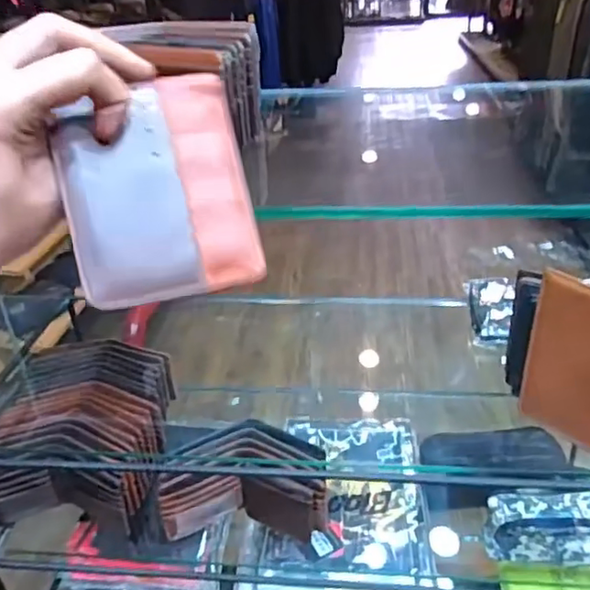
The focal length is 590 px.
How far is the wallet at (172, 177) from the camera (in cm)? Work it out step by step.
Endpoints: (136, 84), (185, 296)
True size: about 11.0 cm
Apparent size = sqrt((185 - 136)^2 + (296 - 84)^2) = 218 px
Depth = focal length * true size / apparent size = 590 * 11.0 / 218 = 29.8 cm
